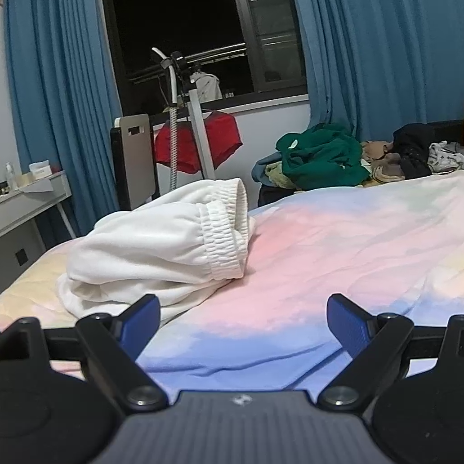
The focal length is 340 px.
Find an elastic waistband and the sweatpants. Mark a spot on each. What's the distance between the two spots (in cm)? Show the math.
Elastic waistband: at (225, 234), depth ≈ 46.9 cm
Sweatpants: at (156, 251), depth ≈ 43.7 cm
Difference in the image plane ≈ 9.3 cm
Depth difference = 46.9 - 43.7 = 3.2 cm
Distance = √(difference in the image plane² + depth difference²) = √(9.3² + 3.2²) = 9.8 cm
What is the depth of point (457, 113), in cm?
166.8
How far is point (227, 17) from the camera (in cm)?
180.8
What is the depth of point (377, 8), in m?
1.490
